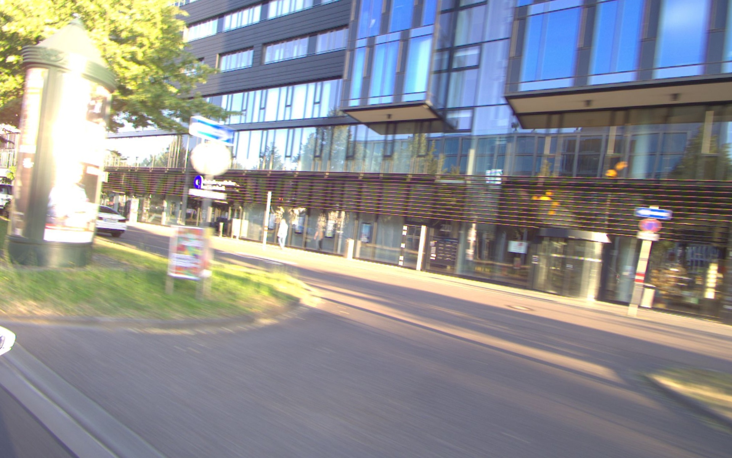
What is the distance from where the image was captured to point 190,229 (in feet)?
108

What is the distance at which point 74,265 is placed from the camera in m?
8.20

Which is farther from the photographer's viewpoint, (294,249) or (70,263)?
(294,249)

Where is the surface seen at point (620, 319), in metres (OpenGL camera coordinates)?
(7.78, -2.38, -11.60)

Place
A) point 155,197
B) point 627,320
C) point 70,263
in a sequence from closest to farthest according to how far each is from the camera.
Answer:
point 70,263
point 627,320
point 155,197

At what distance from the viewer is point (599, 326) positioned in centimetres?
1017

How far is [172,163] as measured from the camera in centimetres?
3368

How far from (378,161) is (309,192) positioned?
5.67 meters

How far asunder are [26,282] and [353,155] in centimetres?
1896

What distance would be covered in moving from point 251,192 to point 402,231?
42.3ft

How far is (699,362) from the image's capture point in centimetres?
750

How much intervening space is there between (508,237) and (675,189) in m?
6.61

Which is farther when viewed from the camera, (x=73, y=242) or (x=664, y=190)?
(x=664, y=190)

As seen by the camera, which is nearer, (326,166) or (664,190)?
(664,190)

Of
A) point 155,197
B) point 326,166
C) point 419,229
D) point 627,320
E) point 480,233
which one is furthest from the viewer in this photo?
point 155,197

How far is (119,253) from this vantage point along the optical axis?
36.6 feet

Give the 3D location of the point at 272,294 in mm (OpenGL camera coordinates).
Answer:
(-1957, -1101, -7771)

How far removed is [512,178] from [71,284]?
55.9 feet

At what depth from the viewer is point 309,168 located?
2527cm

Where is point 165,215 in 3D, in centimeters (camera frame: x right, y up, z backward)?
(-1814, 205, -3376)

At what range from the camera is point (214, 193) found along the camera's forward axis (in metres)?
29.2

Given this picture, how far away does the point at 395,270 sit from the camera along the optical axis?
62.9ft

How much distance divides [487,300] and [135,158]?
3766 centimetres
